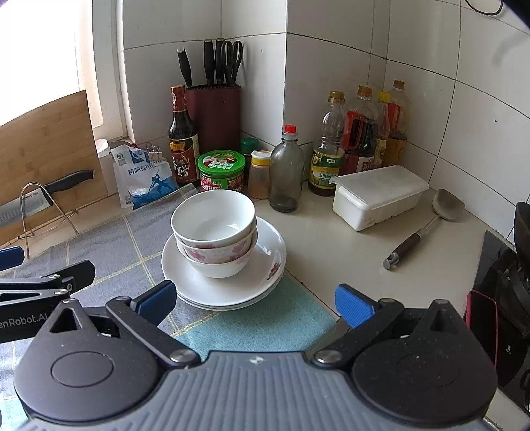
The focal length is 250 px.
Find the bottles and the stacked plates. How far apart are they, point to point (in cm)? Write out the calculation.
Bottles: pixel (286, 172), depth ≈ 46.7 cm
Stacked plates: pixel (231, 288), depth ≈ 34.2 cm
Offset in the image plane ≈ 21.4 cm
Depth offset = 46.7 - 34.2 = 12.5 cm
Straight-line distance = √(offset in the image plane² + depth offset²) = √(21.4² + 12.5²) = 24.8 cm
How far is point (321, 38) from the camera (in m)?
0.41
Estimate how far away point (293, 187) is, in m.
0.49
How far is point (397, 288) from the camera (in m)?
0.36
